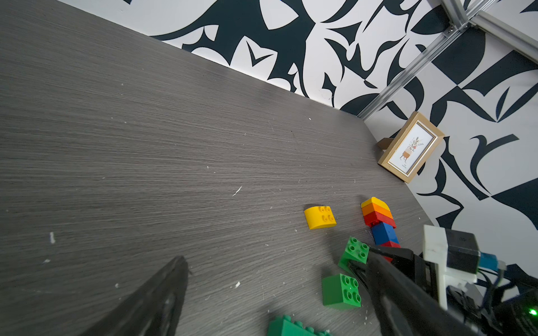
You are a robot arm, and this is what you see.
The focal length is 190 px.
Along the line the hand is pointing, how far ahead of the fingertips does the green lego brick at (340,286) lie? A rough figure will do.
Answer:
4in along the approach axis.
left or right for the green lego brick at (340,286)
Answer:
From what I can see, right.
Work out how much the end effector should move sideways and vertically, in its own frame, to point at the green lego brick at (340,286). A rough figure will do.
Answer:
It's 4in to the right and 7in down.
